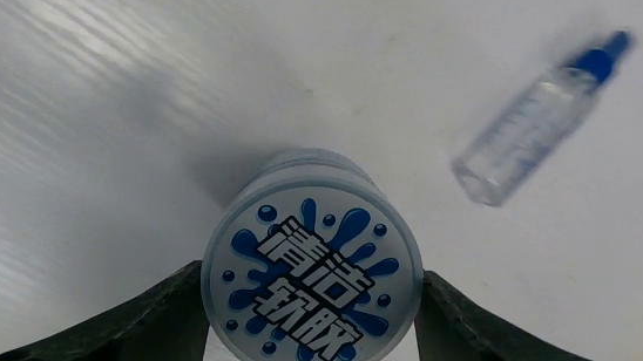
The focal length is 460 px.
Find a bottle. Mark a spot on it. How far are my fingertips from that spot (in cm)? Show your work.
Where the fingertips would meet: at (313, 276), depth ≈ 14.9 cm
Bottle: at (547, 114), depth ≈ 24.8 cm
Ahead = object depth - fingertip depth = 24.8 - 14.9 = 9.9 cm
Right of the fingertips ≈ 12.3 cm
Down from the fingertips ≈ -7.7 cm
Distance = sqrt(ahead^2 + right^2 + down^2) = sqrt(9.9^2 + 12.3^2 + (-7.7)^2) = 17.6 cm
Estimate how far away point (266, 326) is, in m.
0.131
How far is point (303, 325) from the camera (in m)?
0.131
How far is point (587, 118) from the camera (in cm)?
29.5
